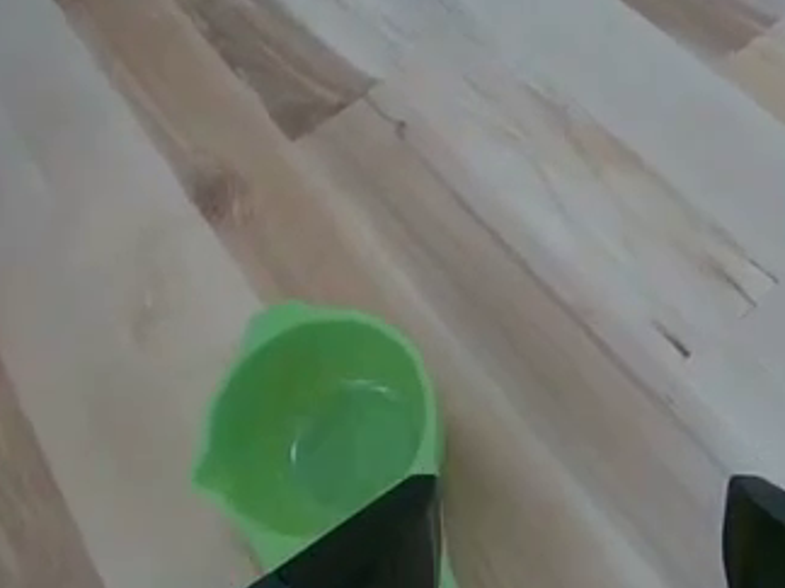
(1) How far does the TCP still need to travel forward to reach the level of the green cup?
Solution: approximately 4.9 inches
(2) Is the green cup to the gripper's left or to its right?
Solution: left
